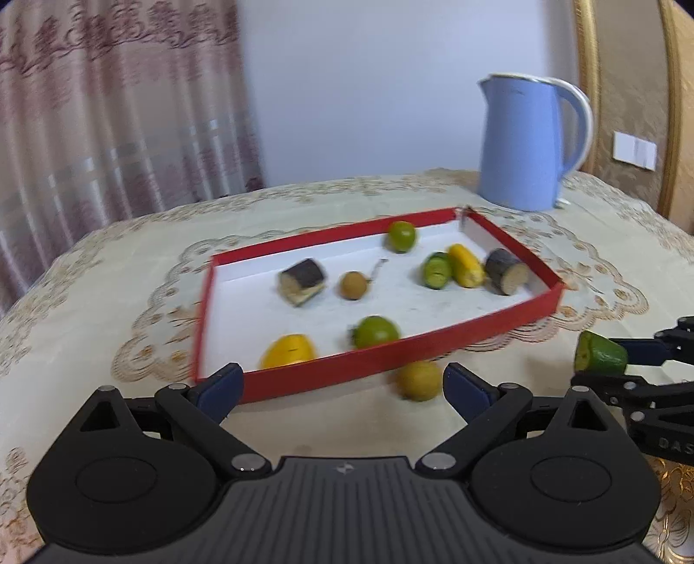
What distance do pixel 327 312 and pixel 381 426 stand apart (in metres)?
0.13

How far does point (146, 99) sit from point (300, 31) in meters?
0.64

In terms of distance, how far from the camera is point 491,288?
0.999 ft

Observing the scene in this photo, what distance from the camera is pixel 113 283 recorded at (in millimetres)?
393

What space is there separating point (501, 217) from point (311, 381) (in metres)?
0.40

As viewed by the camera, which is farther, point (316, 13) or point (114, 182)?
point (316, 13)

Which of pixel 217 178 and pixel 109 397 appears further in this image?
pixel 217 178

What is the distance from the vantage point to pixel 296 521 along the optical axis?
45mm

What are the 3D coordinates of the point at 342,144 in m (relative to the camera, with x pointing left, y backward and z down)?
(0.007, -1.217, -0.578)

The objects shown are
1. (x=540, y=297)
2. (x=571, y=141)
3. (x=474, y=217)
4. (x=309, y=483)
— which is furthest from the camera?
(x=571, y=141)

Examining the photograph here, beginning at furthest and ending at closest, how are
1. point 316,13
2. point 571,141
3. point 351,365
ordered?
point 316,13, point 571,141, point 351,365

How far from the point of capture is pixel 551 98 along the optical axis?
377 millimetres

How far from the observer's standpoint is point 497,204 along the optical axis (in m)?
0.50

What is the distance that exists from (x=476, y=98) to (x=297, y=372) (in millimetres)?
1234

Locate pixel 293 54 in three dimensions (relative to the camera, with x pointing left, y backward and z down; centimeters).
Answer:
(20.0, -102.9, -92.4)

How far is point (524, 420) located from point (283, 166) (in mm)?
1400

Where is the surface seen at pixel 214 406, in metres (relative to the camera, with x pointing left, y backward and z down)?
(0.046, -0.103, 0.041)

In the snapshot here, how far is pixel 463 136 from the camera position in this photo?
43.85 inches

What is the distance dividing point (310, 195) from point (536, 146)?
41.3 centimetres

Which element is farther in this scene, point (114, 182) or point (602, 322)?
point (114, 182)

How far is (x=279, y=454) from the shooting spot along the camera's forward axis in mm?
184

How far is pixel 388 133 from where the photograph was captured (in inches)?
45.64

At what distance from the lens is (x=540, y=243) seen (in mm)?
373
